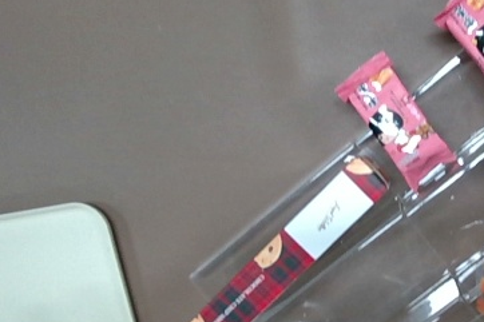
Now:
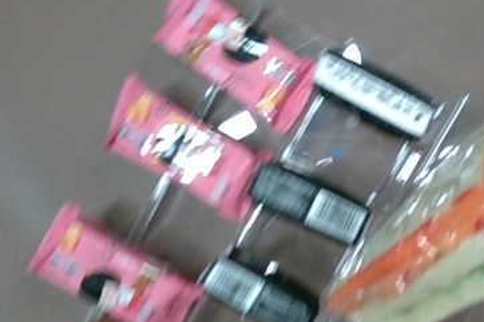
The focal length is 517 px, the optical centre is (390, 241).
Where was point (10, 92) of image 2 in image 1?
out of view
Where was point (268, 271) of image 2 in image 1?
out of view
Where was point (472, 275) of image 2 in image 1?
out of view
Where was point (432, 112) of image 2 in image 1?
out of view
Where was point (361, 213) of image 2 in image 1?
out of view
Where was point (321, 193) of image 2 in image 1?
out of view
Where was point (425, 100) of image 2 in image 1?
out of view
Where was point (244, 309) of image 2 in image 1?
out of view
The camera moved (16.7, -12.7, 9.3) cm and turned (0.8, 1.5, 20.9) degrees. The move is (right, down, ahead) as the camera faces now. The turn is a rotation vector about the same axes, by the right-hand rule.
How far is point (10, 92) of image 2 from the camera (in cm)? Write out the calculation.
Same point in image 1: out of view, so can't triangulate
Depth by eye ≈ 42.4 cm
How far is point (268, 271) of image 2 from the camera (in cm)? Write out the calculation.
Same point in image 1: out of view, so can't triangulate
Depth by eye ≈ 33.1 cm
